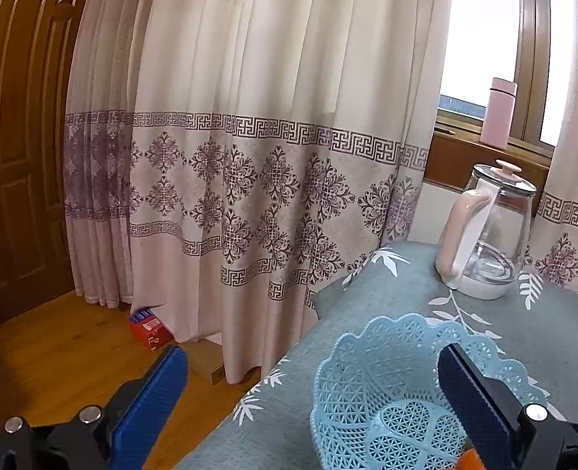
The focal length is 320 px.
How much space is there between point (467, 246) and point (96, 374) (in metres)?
1.274

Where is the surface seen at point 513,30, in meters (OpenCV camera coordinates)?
(0.563, -0.555, 0.530)

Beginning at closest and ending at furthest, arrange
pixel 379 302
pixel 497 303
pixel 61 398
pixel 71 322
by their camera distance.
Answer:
pixel 379 302, pixel 497 303, pixel 61 398, pixel 71 322

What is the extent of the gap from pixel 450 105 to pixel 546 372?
2.245 ft

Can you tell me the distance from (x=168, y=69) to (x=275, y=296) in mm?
813

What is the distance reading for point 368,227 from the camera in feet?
2.193

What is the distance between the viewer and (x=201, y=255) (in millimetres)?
991

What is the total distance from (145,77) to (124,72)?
244 mm

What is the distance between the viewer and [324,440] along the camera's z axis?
0.166 meters

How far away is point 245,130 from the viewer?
0.710 metres

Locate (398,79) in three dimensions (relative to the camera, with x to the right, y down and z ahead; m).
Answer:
(0.213, -0.318, 0.553)

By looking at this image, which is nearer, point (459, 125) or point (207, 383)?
point (459, 125)

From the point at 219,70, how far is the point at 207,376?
40.14 inches

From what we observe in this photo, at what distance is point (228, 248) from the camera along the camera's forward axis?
0.821m

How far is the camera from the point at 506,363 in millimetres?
221

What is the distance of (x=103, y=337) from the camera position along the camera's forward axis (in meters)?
1.157

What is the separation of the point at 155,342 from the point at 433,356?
1.180m

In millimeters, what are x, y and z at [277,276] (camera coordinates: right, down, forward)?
(-30, 106, 803)

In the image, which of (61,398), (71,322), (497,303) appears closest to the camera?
(497,303)

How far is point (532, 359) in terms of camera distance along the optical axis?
0.928ft

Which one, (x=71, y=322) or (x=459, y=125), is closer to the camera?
(x=459, y=125)

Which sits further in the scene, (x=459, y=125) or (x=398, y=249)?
(x=459, y=125)

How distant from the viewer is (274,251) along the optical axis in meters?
0.786
